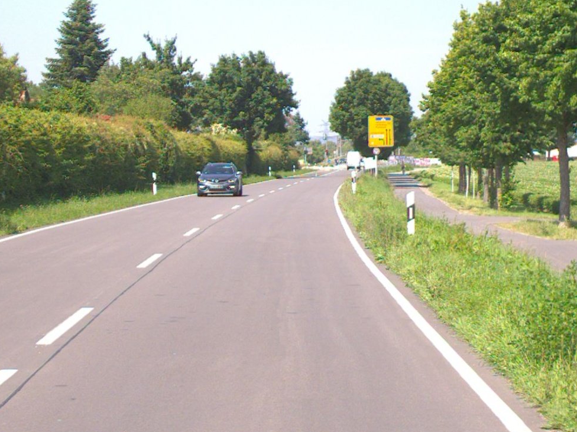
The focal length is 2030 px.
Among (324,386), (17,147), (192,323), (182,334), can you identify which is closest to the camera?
(324,386)

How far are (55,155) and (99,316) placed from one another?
4056 cm

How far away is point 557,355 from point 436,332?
15.2ft

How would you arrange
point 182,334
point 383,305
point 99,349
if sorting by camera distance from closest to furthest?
point 99,349, point 182,334, point 383,305

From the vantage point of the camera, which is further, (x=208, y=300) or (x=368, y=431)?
(x=208, y=300)

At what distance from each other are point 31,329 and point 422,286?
7.52 m

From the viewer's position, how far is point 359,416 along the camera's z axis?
12293 mm

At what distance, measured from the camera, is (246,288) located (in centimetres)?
2407

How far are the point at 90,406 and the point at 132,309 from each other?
8.12m

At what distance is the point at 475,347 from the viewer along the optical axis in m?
16.7

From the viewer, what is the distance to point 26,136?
54.4 m

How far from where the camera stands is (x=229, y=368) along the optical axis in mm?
14946

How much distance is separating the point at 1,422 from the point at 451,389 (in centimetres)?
335

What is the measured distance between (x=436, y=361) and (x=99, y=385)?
298 cm

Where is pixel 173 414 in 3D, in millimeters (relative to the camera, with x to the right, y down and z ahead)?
(-694, 1190, 12220)

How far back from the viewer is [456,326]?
18.6 metres

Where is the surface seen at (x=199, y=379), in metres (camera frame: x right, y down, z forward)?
(-0.63, 1.14, 14.27)

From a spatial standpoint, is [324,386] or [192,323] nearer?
[324,386]

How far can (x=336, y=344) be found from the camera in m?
17.1

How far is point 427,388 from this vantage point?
45.1ft

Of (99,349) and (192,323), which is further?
(192,323)

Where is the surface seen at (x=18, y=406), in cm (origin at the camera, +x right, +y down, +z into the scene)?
(-169, 119, 1271)

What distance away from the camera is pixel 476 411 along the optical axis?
12534 millimetres
